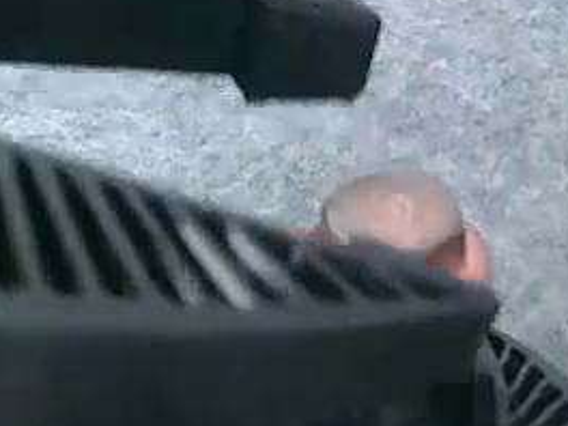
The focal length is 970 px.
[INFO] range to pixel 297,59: 11 cm
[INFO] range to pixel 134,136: 31 cm
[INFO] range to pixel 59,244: 8 cm
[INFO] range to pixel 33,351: 7 cm
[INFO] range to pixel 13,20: 11 cm
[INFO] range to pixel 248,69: 12 cm
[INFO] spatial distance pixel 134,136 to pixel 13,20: 20 cm
